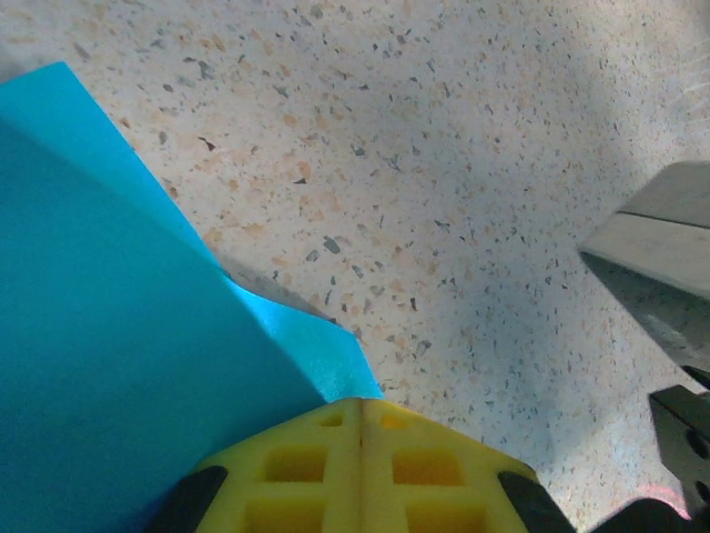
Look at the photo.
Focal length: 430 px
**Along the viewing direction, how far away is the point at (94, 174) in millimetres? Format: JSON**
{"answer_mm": 67}

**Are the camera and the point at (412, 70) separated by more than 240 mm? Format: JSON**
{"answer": false}

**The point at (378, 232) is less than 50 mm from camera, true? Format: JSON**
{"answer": false}

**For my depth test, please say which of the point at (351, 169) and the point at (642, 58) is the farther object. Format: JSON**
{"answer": "point at (642, 58)"}

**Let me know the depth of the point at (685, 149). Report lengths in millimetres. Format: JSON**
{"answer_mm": 287}

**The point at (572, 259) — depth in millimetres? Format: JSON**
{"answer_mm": 173}

